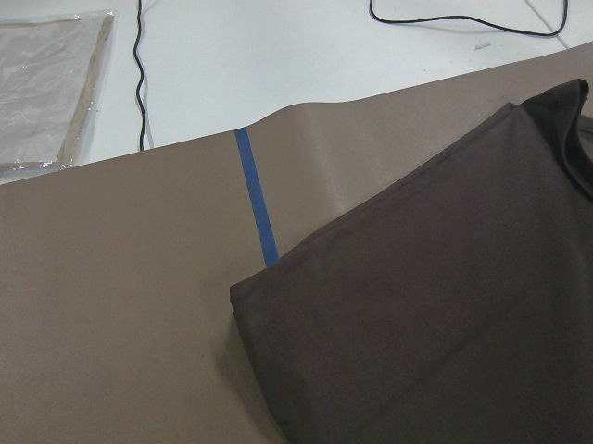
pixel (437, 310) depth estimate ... 27.1 cm
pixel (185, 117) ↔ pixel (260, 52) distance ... 13.8 cm
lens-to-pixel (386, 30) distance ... 56.4 cm
